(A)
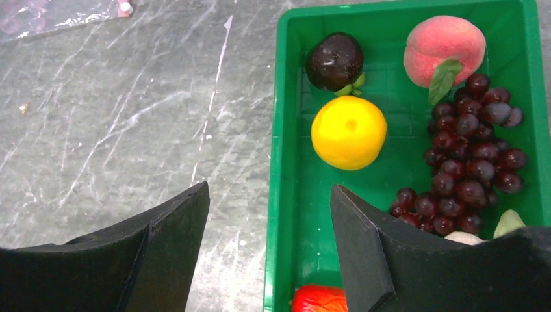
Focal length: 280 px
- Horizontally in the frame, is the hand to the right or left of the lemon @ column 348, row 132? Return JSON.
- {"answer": "left"}
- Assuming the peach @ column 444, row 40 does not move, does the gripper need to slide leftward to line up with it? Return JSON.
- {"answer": false}
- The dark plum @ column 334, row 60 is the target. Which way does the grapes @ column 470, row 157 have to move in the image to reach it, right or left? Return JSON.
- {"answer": "left"}
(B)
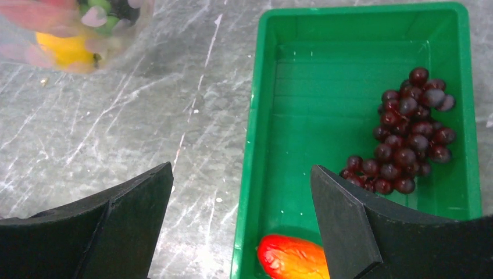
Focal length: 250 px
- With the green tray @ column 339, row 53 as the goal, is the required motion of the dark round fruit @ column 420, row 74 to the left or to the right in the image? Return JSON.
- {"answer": "left"}
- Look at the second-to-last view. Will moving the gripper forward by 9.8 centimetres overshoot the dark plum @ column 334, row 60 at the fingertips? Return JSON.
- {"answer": false}
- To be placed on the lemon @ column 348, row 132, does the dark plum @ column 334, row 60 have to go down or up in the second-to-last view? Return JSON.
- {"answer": "down"}
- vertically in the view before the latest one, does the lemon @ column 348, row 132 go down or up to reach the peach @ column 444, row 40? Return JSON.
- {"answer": "up"}
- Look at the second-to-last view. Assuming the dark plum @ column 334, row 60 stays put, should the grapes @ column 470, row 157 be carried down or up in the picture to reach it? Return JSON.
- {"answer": "up"}
